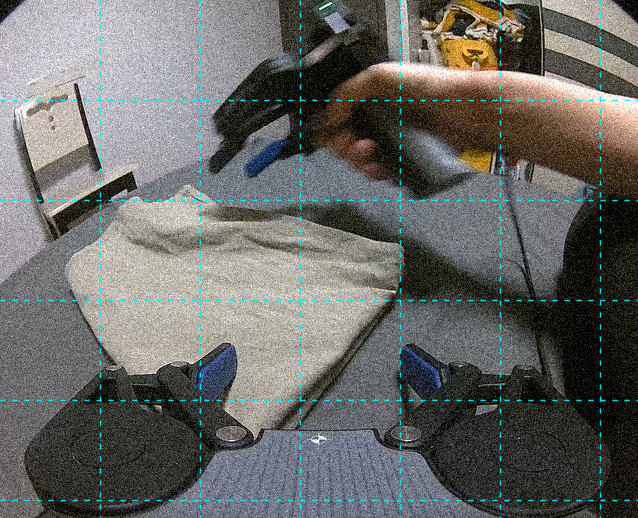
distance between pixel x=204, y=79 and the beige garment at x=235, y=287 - 205.5 cm
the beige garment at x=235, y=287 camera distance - 21.1 cm
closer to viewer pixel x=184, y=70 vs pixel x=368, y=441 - pixel x=368, y=441
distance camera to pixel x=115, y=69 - 107.3 cm
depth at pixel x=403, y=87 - 16.0 cm
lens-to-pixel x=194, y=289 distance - 21.0 cm
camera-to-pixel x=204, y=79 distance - 161.1 cm
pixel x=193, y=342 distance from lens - 17.0 cm
